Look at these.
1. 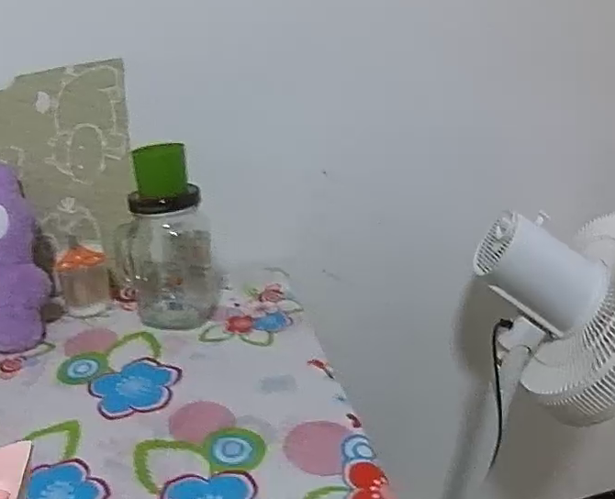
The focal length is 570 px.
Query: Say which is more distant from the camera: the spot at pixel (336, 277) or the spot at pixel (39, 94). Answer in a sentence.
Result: It's the spot at pixel (336, 277).
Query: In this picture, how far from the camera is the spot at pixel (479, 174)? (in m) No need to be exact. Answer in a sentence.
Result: The camera is 0.78 m from the spot at pixel (479, 174).
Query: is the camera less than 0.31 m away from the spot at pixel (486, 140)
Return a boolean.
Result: False
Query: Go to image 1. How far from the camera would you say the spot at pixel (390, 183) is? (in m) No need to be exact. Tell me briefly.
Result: About 0.75 m.
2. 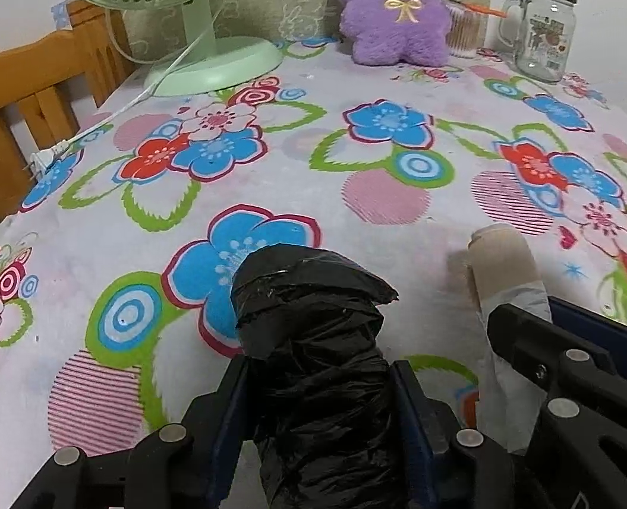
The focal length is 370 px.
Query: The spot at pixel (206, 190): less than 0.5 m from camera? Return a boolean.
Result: True
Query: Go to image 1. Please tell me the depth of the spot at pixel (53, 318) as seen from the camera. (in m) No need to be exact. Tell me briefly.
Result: Around 0.61 m.
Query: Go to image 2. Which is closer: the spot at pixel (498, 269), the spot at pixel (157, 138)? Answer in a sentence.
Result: The nearer one is the spot at pixel (498, 269).
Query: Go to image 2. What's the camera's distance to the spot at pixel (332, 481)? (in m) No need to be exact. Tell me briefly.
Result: Roughly 0.08 m.
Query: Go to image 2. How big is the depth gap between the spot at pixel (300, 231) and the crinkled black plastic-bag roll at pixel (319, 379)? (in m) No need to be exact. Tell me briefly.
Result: About 0.10 m.
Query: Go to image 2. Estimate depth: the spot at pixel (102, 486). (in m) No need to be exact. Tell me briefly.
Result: Somewhere near 0.06 m.
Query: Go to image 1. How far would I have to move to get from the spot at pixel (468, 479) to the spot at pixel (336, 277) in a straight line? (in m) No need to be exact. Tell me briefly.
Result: Roughly 0.52 m in a straight line.
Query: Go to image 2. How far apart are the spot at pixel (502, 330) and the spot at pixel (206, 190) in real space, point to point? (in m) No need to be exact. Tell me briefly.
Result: Around 0.19 m, point to point.
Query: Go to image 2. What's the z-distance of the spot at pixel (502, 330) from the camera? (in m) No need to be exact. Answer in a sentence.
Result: I'd estimate 0.12 m.
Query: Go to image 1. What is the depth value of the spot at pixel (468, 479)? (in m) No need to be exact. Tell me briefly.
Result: Around 0.99 m.
